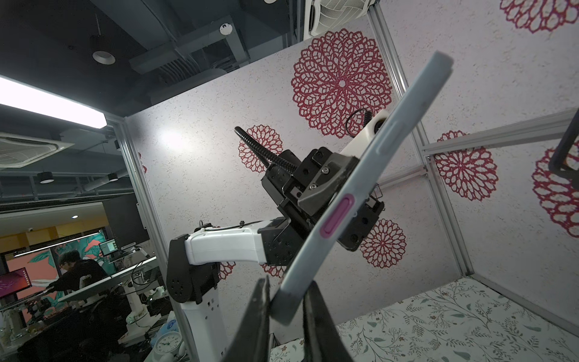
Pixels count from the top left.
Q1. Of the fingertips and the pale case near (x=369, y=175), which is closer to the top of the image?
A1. the pale case near (x=369, y=175)

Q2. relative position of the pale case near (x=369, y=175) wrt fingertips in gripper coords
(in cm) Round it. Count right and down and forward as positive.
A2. [+4, -5, +1]

